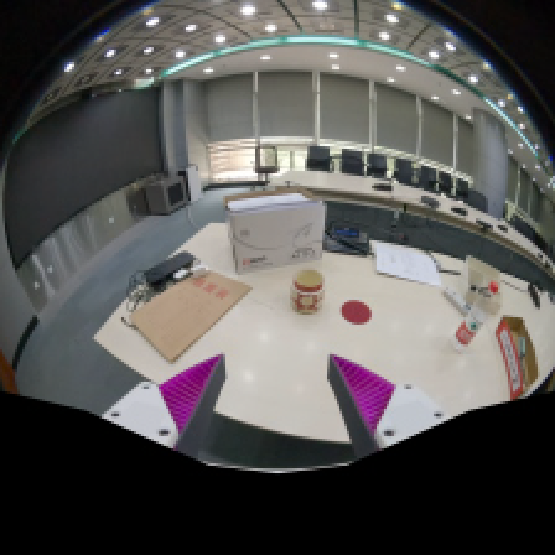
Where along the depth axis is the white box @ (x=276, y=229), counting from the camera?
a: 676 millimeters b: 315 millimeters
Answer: a
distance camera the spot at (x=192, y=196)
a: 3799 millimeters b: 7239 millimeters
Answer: a
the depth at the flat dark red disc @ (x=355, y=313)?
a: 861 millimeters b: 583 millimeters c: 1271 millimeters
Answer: b
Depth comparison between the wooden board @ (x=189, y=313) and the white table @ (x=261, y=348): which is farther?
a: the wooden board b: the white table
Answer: a
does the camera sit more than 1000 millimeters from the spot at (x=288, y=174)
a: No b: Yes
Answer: b
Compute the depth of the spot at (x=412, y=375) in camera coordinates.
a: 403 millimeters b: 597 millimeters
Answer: a
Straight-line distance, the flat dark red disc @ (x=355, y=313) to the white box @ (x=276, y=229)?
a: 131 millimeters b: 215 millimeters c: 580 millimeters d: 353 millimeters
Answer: d
